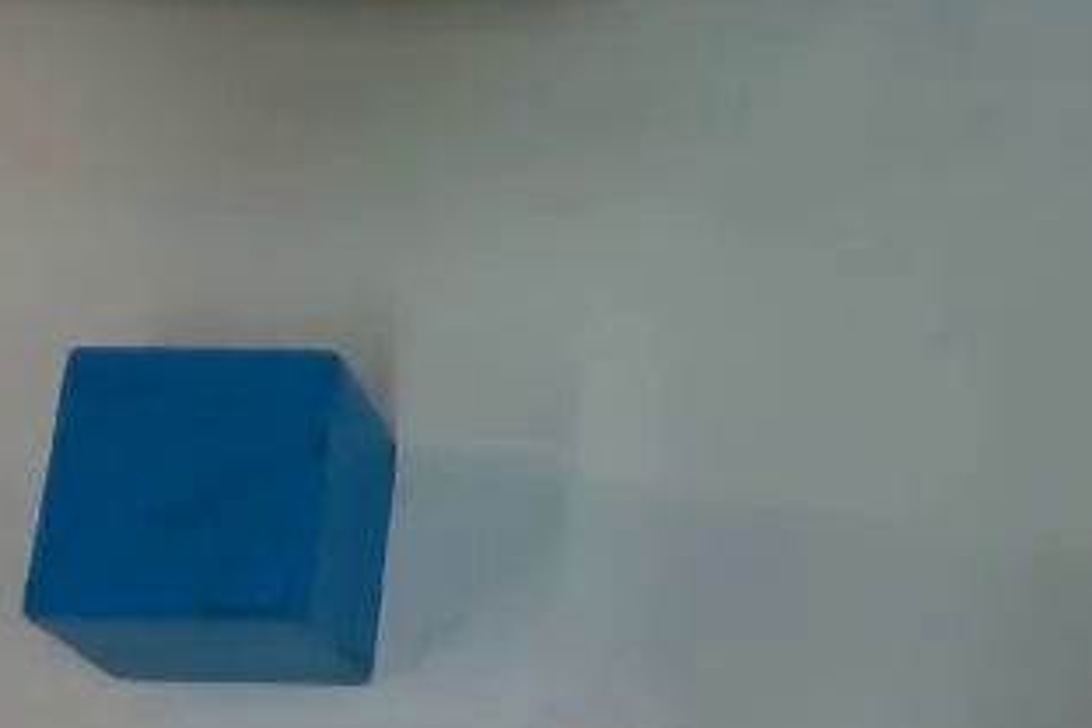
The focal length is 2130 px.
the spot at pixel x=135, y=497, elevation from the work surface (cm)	5.1
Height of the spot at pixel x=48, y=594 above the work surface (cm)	5.0
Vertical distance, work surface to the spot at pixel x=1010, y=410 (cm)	0.0
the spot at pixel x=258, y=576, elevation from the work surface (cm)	5.0
